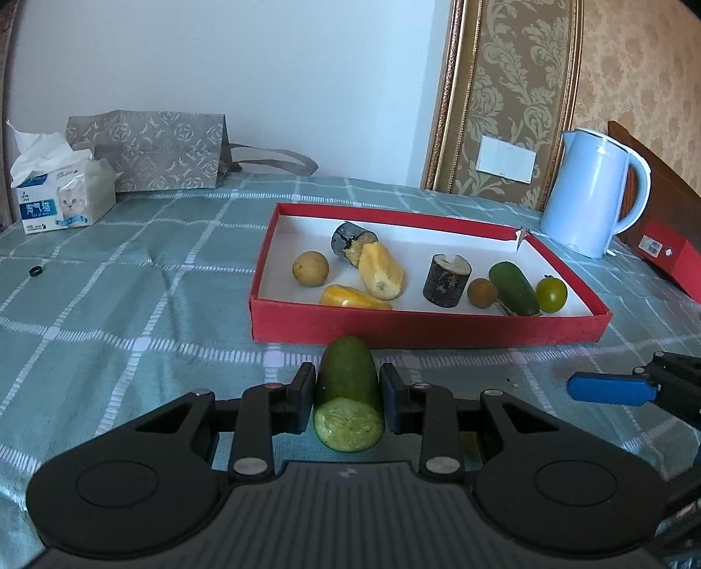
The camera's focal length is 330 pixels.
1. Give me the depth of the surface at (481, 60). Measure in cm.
57.0 cm
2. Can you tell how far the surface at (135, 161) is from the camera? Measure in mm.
396 mm
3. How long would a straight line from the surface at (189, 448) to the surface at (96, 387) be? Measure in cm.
14.3 cm
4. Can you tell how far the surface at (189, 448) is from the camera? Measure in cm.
6.2 cm
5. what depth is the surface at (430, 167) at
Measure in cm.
69.2 cm
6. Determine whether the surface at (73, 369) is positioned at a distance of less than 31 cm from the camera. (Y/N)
Y
